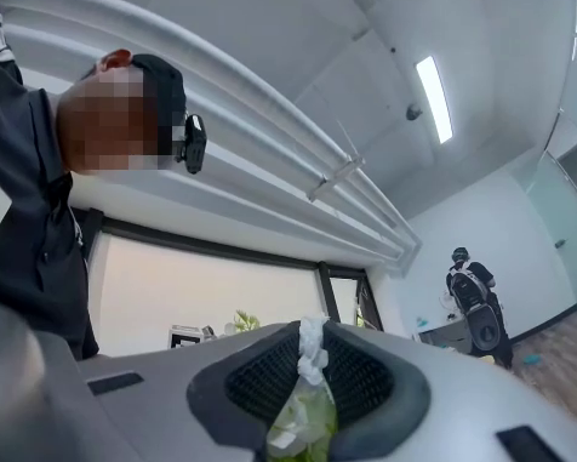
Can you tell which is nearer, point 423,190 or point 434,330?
point 434,330

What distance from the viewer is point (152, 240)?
0.872 metres

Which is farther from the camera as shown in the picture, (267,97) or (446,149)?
(446,149)

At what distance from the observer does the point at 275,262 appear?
1.385 m

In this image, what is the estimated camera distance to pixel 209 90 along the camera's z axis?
0.639 m

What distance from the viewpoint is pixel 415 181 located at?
2724mm

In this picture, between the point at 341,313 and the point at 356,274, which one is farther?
the point at 356,274

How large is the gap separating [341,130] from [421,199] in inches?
74.02

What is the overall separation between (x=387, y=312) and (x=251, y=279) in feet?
5.474

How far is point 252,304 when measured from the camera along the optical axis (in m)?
1.157

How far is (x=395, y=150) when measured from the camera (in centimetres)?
227.9

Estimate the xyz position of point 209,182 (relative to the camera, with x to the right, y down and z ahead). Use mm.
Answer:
(-424, -254, 932)

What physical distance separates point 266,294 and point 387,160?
100.28 inches

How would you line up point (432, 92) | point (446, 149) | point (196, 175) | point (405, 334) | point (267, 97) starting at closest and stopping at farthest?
point (267, 97), point (196, 175), point (432, 92), point (405, 334), point (446, 149)

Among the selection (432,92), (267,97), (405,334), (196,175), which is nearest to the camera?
(267,97)

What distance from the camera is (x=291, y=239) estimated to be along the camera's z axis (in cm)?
119.1

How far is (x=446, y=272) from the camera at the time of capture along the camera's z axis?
2.070 metres

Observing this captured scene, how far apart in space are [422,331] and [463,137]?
3246 mm

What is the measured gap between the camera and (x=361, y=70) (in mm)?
1374

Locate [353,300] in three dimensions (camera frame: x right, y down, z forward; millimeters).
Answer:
(787, 865, 2090)

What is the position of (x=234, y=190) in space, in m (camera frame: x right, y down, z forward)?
(-0.310, -0.227, 1.028)

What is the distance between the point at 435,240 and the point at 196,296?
3091 mm

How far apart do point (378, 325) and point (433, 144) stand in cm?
278.4
